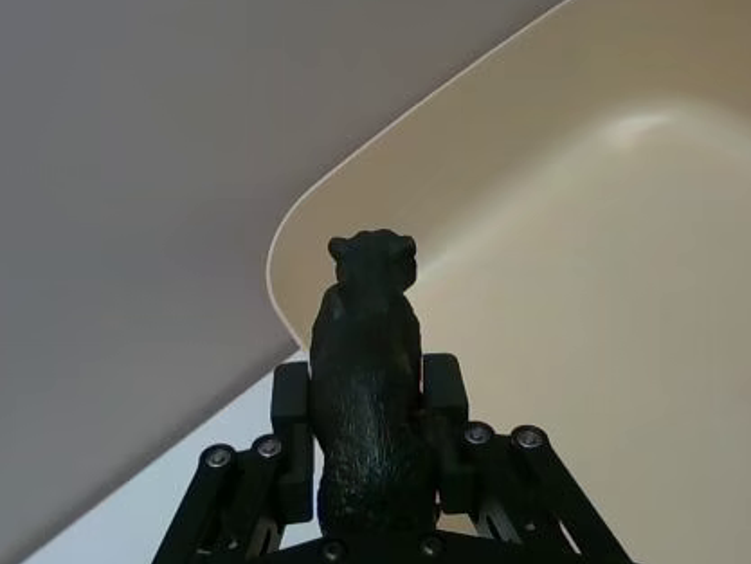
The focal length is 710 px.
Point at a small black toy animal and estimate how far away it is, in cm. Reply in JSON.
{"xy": [377, 485], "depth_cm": 14.5}
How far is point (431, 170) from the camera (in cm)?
33.3
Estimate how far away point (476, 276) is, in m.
0.34
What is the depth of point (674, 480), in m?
0.25
